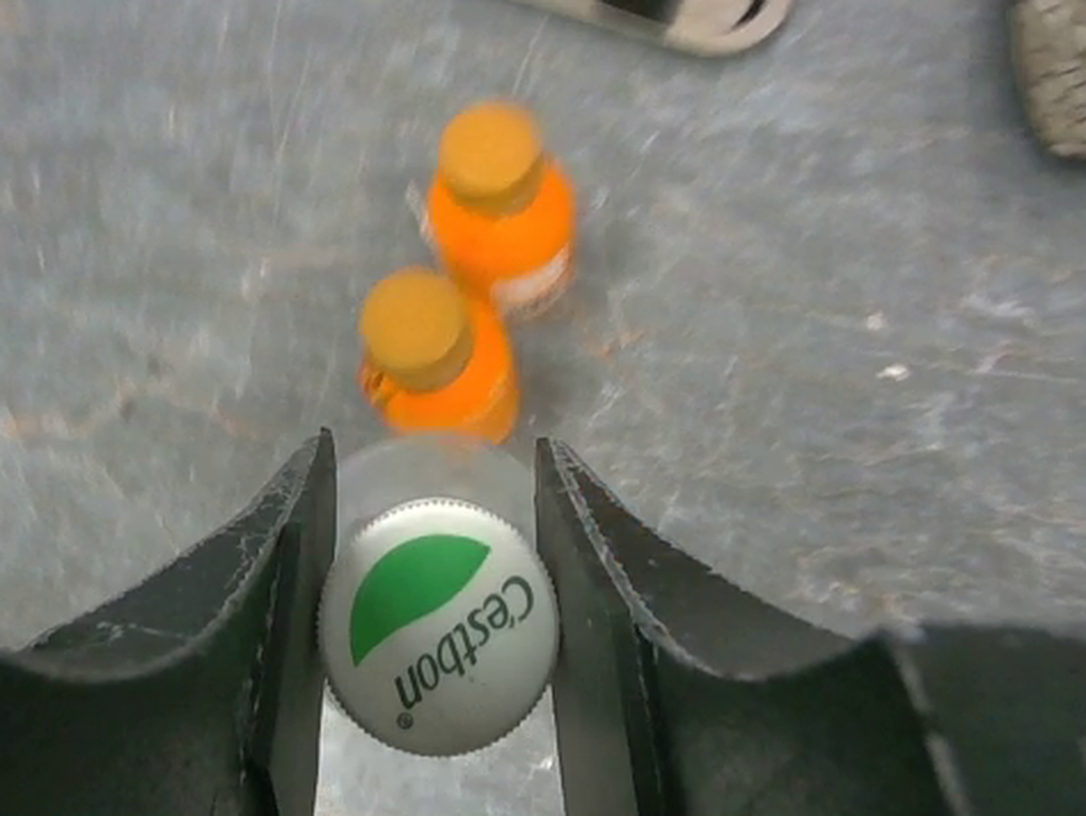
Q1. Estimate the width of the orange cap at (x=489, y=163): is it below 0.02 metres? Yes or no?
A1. No.

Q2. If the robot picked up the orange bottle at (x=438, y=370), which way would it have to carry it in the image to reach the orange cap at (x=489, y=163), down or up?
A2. Up.

